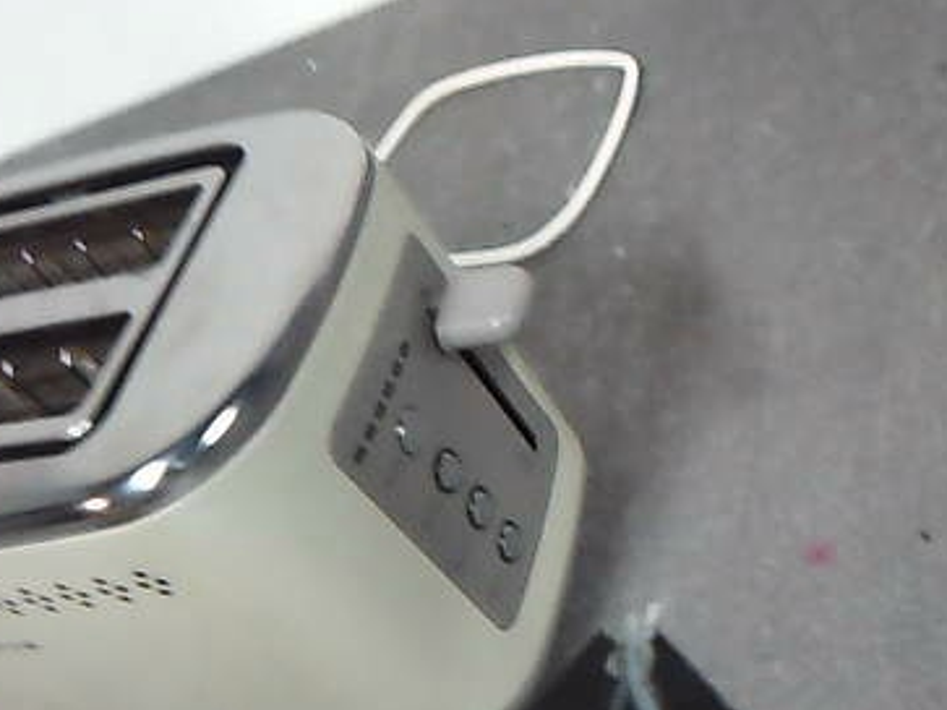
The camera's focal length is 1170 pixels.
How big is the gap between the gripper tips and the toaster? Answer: around 192 millimetres
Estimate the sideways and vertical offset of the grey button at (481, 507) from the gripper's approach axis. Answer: left by 52 millimetres, down by 85 millimetres
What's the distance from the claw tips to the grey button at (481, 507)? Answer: around 241 millimetres
